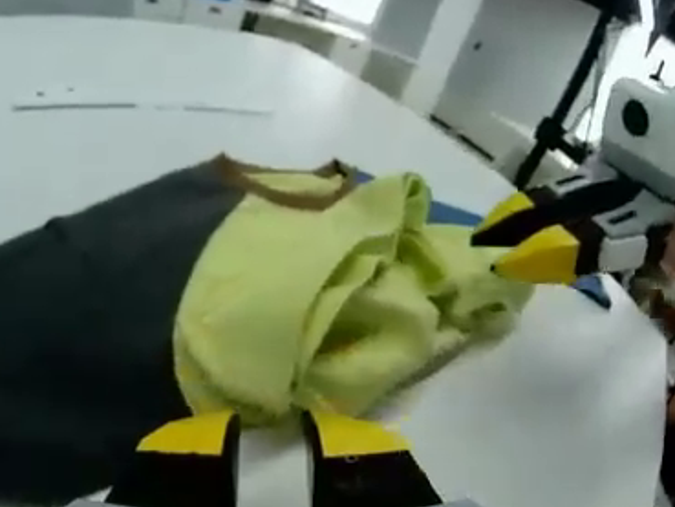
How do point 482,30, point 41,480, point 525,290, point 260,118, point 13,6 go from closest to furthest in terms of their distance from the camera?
point 41,480 → point 525,290 → point 260,118 → point 13,6 → point 482,30

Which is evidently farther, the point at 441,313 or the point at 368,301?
the point at 441,313

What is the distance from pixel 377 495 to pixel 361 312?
0.10 meters

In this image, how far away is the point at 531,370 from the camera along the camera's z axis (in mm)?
254

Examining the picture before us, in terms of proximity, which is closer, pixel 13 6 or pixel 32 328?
pixel 32 328

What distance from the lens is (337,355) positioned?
15.6 cm

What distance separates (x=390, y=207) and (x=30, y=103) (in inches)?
13.14

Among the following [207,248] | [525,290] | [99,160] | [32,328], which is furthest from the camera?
[525,290]

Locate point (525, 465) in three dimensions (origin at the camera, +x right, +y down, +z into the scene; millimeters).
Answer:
(116, 121, 183)

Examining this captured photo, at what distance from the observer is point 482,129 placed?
14.675 ft

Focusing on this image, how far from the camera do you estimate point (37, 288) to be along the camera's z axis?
0.456ft

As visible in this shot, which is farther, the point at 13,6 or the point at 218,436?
the point at 13,6

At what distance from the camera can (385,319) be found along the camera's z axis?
0.550ft

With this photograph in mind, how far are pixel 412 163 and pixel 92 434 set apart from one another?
1.539 ft

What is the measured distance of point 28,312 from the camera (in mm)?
128

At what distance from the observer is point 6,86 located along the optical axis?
265 mm

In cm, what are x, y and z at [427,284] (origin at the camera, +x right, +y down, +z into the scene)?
(4.9, 1.6, 20.6)

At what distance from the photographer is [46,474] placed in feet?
0.28

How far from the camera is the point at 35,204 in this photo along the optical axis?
17.8cm

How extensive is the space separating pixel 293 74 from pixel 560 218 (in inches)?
23.01

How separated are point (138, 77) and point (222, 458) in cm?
45.5

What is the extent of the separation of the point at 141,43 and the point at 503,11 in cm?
491.4

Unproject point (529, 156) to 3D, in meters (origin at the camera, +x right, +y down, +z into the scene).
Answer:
(0.459, -0.221, 0.814)
